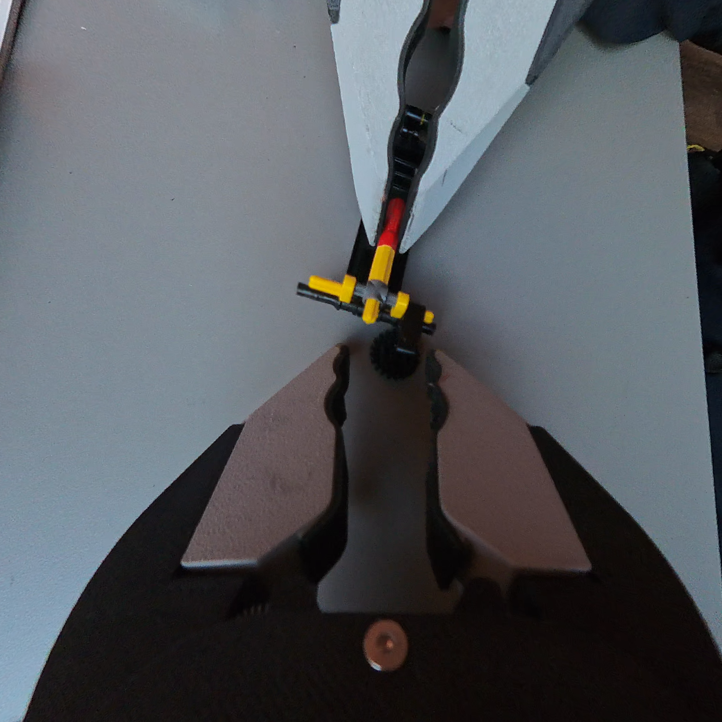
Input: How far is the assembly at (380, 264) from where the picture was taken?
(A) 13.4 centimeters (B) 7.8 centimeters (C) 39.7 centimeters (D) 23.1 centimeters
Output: (A)
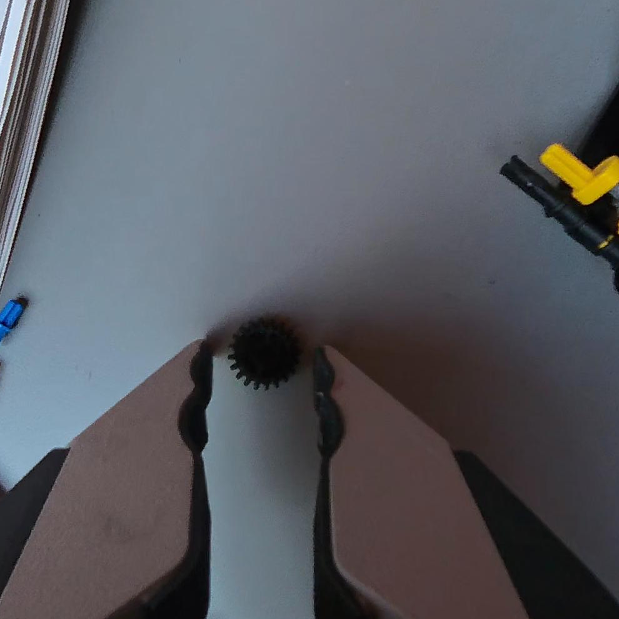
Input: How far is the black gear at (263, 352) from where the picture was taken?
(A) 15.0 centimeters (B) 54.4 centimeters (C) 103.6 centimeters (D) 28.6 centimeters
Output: (A)
